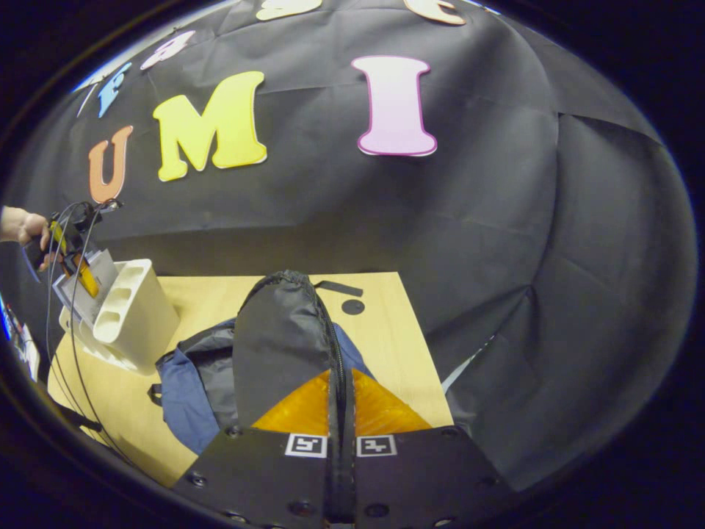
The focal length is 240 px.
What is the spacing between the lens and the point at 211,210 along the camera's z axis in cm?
57.1

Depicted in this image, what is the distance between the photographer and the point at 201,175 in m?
0.519

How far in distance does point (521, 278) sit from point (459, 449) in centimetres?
74.9

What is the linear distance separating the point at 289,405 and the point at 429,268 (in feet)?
2.068

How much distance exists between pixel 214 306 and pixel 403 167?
24.69 inches

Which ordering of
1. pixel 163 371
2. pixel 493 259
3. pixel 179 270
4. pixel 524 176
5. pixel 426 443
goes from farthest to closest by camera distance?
1. pixel 179 270
2. pixel 493 259
3. pixel 524 176
4. pixel 163 371
5. pixel 426 443

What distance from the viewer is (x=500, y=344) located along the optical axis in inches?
27.79

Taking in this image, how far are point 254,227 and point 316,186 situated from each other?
20.7 cm

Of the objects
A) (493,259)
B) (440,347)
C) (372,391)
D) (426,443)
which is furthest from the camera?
(440,347)

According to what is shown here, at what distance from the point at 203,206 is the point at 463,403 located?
1289 mm

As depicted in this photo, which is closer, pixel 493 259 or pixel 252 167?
pixel 252 167

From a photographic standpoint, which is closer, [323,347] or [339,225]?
[323,347]

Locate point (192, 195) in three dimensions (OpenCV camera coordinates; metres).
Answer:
(-0.441, -0.233, 0.546)

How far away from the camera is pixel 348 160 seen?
0.500 metres

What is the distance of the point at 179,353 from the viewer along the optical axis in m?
0.359

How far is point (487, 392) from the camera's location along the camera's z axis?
70.7 cm

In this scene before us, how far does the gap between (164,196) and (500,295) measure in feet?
3.584

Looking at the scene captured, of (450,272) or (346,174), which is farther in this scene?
(450,272)

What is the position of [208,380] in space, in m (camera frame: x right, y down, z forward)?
(-0.270, 0.240, 0.344)

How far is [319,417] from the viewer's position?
0.263 ft

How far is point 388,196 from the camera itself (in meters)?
0.550

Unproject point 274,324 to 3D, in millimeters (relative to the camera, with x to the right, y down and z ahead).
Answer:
(-63, 54, 183)

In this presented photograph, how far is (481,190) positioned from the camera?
516mm
